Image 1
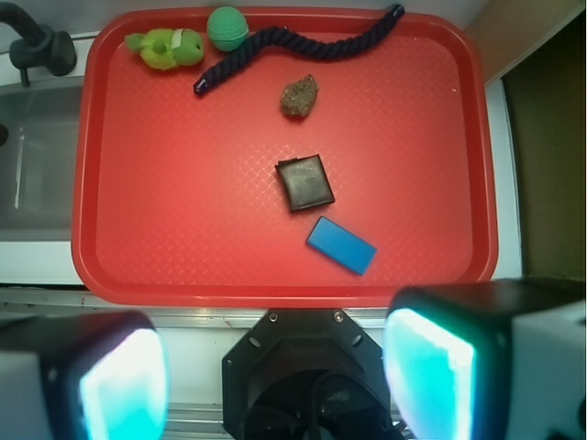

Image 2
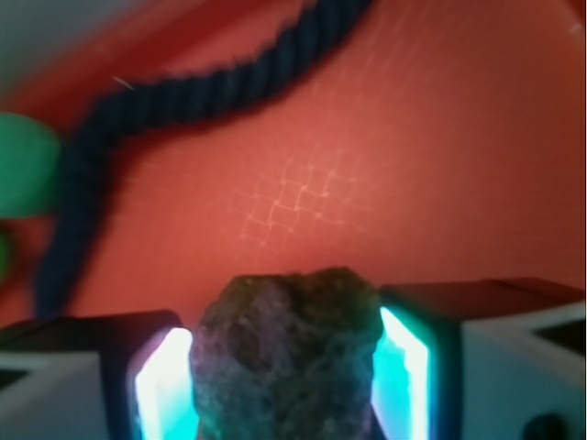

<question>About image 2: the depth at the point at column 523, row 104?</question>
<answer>10.4 cm</answer>
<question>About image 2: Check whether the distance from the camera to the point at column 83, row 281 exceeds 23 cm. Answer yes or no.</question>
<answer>no</answer>
